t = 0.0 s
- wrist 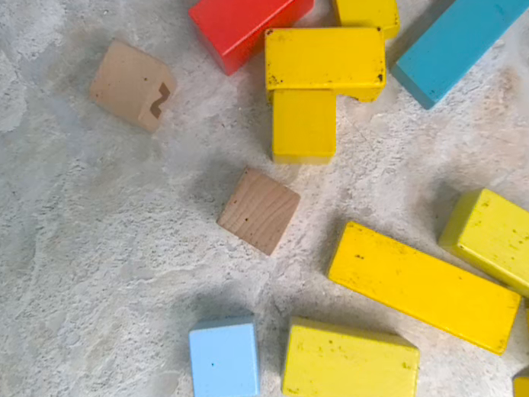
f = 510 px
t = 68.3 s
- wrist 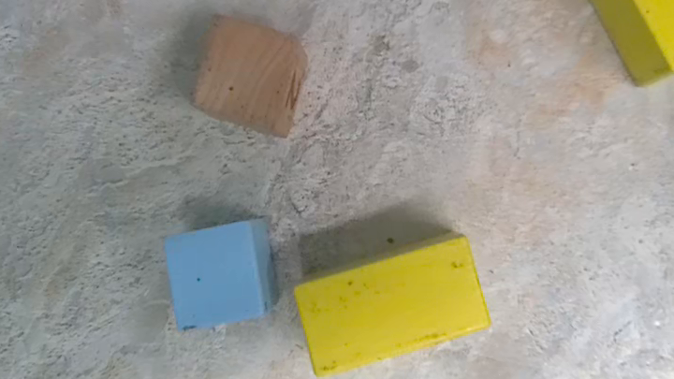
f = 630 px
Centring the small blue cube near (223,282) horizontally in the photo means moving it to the right.
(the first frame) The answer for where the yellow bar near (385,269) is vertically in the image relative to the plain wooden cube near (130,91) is down.
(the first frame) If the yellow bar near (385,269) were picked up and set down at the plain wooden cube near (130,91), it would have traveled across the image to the left.
